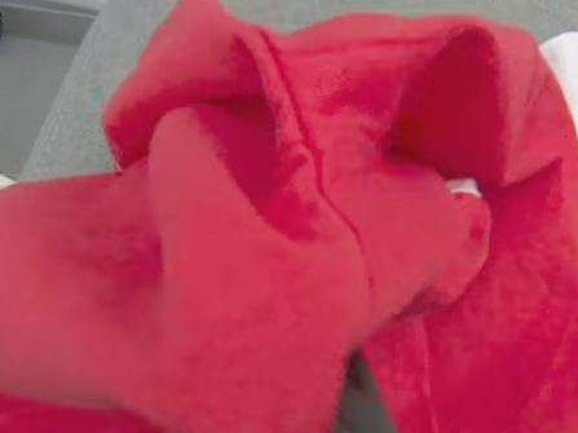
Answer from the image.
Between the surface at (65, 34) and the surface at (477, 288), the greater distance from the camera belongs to the surface at (65, 34).
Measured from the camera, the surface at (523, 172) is 174 millimeters away.
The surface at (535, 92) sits 173 millimeters from the camera.
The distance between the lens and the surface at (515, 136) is 166 millimeters.
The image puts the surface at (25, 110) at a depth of 745 millimeters.
